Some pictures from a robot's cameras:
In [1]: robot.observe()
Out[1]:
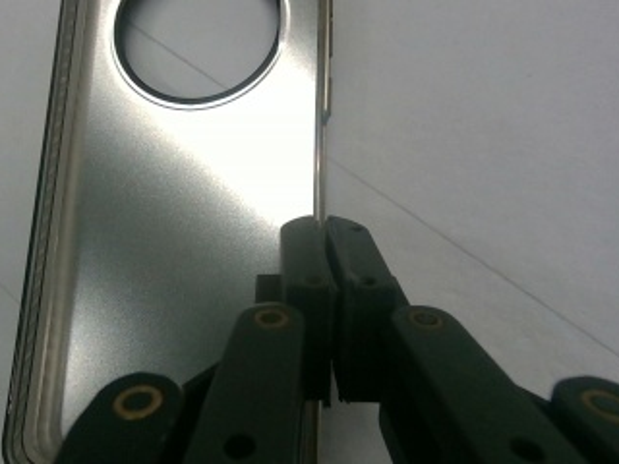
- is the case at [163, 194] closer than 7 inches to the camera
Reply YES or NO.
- YES
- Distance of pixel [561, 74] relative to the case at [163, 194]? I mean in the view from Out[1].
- 4.6 inches
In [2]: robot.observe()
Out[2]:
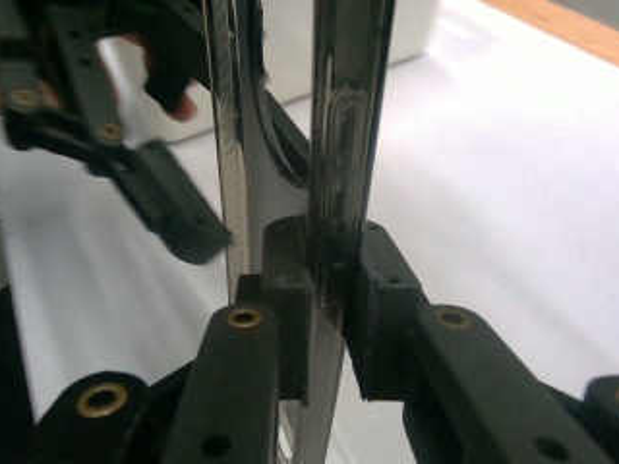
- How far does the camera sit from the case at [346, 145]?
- 2.9 inches
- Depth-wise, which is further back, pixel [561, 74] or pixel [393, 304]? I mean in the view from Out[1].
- Pixel [561, 74]
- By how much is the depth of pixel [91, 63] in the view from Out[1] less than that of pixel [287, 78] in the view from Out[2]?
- 8.4 inches
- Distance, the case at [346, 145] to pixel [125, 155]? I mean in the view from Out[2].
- 3.1 inches
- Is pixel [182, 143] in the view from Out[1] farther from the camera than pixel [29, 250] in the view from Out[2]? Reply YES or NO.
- NO
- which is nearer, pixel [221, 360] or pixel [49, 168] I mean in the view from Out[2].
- Pixel [221, 360]
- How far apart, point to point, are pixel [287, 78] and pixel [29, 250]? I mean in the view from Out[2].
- 8.7 inches
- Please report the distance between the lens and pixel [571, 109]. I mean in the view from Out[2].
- 13.6 inches
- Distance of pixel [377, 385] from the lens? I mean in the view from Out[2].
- 3.2 inches
